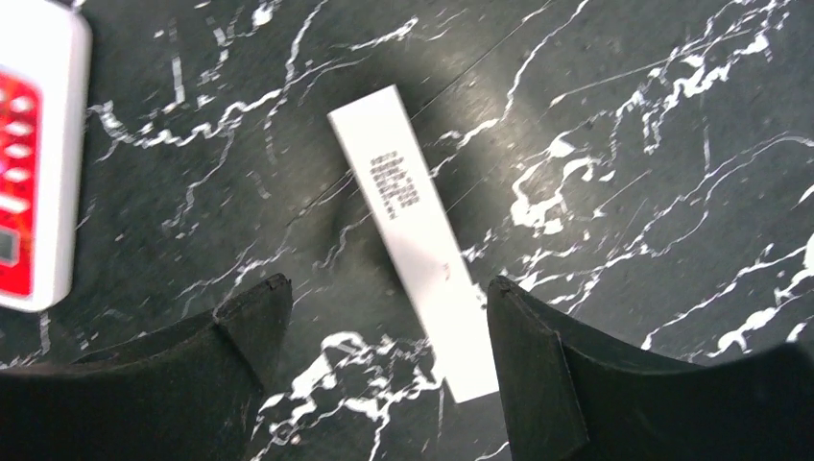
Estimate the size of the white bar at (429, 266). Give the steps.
Actual size ~ 15.1 cm
Opposite edges: (360, 99), (483, 395)
Size in the image = sqrt((483 - 360)**2 + (395 - 99)**2) = 321 px
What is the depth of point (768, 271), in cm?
18.6
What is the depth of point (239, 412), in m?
0.102
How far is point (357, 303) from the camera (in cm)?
19.8
